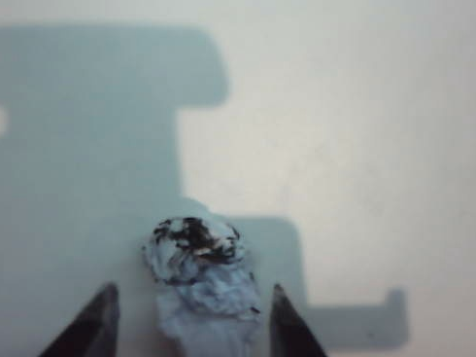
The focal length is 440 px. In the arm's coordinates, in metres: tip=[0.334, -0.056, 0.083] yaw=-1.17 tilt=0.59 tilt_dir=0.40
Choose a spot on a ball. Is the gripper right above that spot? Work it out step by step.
Ball: at (201, 265)
Where the gripper would land: (204, 265)
Offset right in the picture: about -0.001 m
Offset up in the picture: about 0.000 m
Picture right, in the arm's axes = (cos(yaw), sin(yaw)) = (cos(-1.17), sin(-1.17)) = (0.390, -0.921)
Picture up, in the arm's axes = (-sin(yaw), cos(yaw)) = (0.921, 0.390)
Move = offset right * picture right + offset up * picture up = -0.001 * (0.390, -0.921) + 0.000 * (0.921, 0.390) = (0.000, 0.001) m
Goal = tip + move = (0.334, -0.056) + (0.000, 0.001) = (0.334, -0.055) m
Length of the move = sqrt(0.000^2 + 0.001^2) = 0.001 m
Lined up (within 0.02 m)? 0.001 < 0.02, so yes
